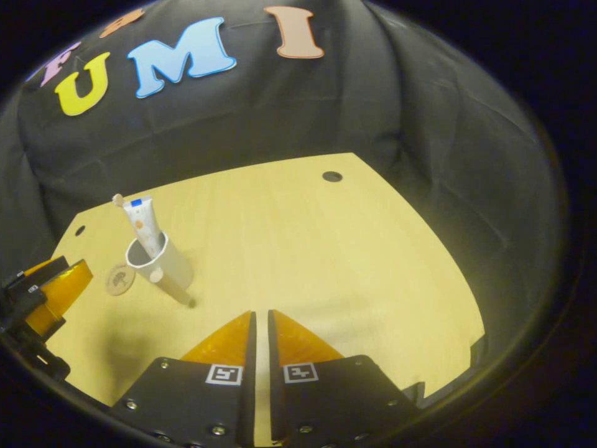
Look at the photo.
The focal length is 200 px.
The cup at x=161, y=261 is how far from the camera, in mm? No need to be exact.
Approx. 215 mm
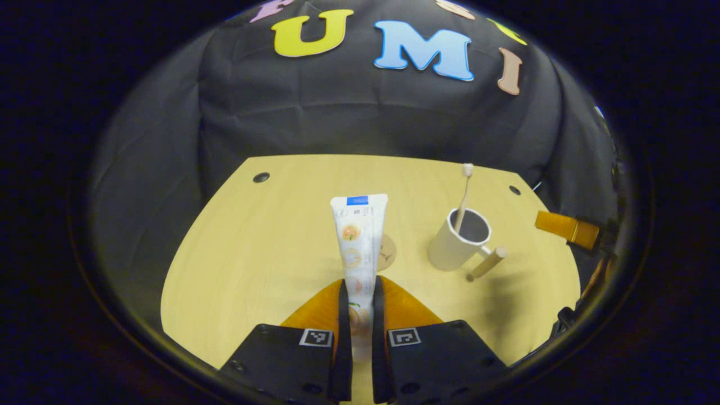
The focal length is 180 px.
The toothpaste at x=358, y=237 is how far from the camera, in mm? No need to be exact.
Approx. 114 mm
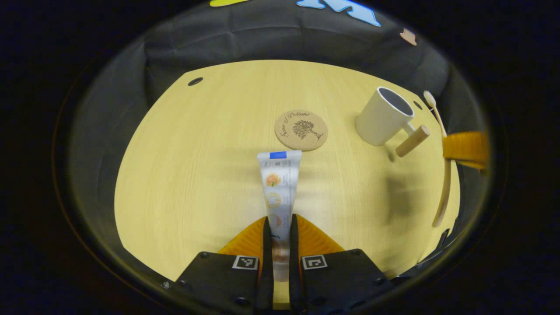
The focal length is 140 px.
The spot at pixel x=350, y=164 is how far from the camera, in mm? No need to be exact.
Approx. 225 mm
